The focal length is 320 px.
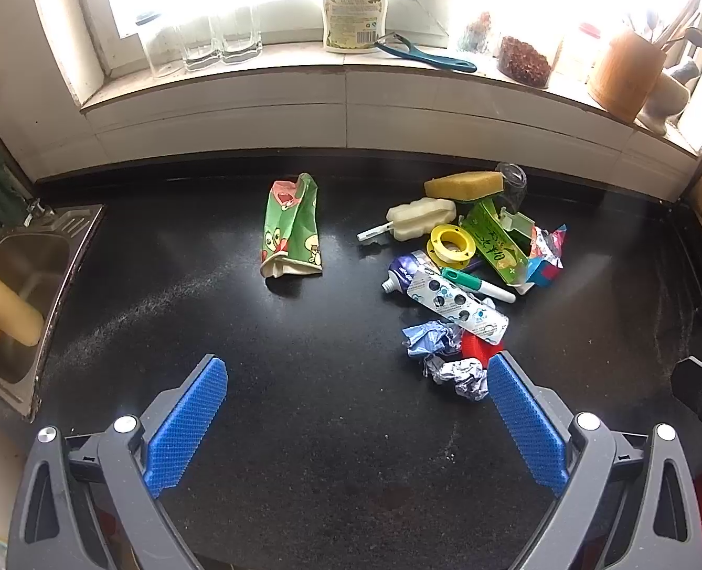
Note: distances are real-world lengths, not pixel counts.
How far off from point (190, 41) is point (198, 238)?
0.940 ft

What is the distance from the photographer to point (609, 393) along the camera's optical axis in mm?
288

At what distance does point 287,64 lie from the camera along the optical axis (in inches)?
12.37

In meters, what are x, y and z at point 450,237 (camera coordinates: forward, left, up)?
(0.370, -0.119, 0.056)

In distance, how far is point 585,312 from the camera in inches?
13.47

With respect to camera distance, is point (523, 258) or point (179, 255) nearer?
point (523, 258)

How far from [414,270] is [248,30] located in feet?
1.272

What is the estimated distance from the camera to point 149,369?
0.313 meters

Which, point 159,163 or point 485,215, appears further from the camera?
point 159,163

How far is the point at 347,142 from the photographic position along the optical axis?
0.416 m

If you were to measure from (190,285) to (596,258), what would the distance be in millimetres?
569

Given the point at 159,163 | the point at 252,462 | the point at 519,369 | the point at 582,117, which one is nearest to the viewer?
the point at 519,369

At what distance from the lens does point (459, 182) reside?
35.1cm

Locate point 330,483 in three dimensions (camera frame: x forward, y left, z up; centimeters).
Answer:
(26.4, 1.9, -18.9)

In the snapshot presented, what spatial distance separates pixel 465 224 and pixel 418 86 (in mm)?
181

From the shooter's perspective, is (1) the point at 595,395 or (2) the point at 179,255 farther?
(2) the point at 179,255

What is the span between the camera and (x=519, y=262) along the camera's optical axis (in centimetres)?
34.6

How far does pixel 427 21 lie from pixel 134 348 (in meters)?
0.558

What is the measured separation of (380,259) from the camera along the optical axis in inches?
15.08

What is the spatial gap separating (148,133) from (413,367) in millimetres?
501

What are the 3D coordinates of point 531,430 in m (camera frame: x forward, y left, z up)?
(0.077, -0.053, -0.044)

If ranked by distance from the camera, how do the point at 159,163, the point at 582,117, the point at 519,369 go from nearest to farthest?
1. the point at 519,369
2. the point at 582,117
3. the point at 159,163

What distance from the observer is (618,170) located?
37.6cm
